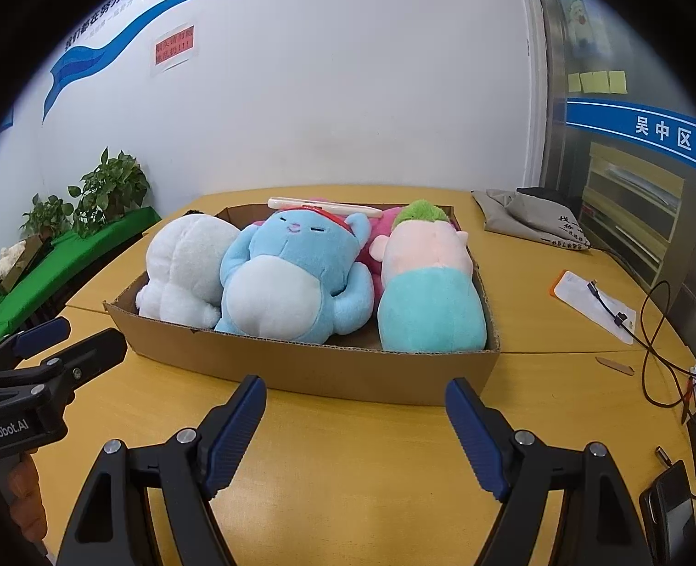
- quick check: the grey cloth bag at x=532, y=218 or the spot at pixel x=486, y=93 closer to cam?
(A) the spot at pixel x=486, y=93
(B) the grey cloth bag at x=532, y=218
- (B) the grey cloth bag at x=532, y=218
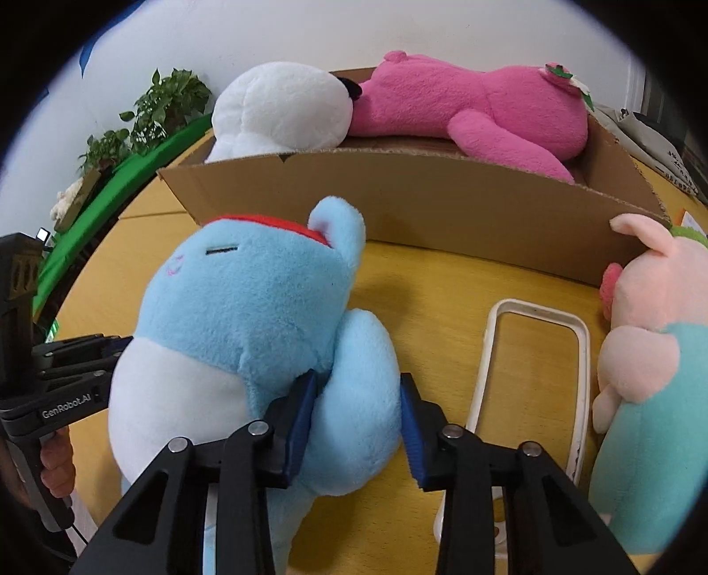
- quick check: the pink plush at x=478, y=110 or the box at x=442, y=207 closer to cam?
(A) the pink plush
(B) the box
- (B) the box
